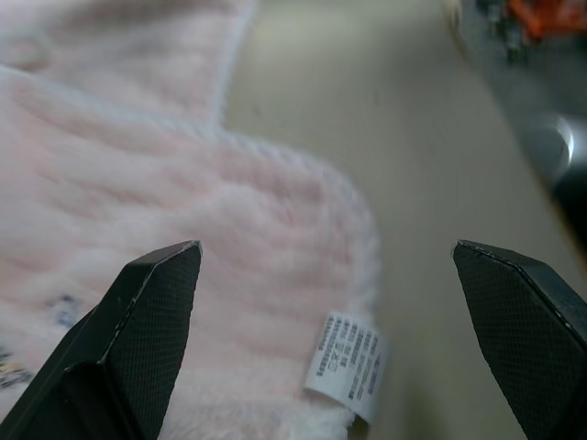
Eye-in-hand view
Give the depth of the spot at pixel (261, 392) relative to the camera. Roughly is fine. 0.10 m
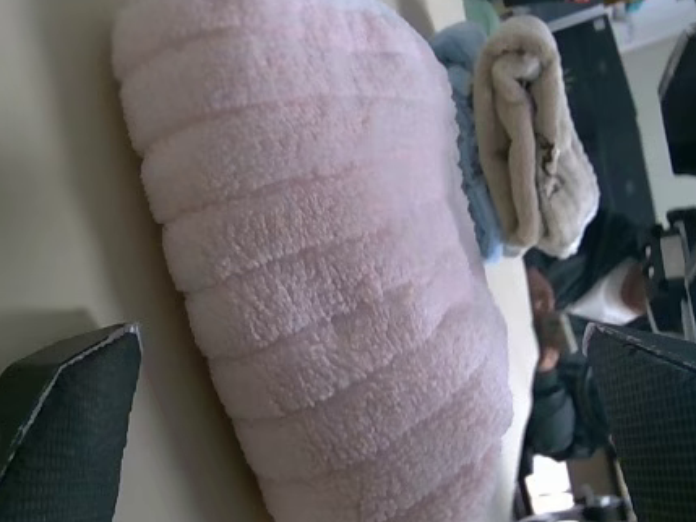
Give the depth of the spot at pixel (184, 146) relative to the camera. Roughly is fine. 0.10 m
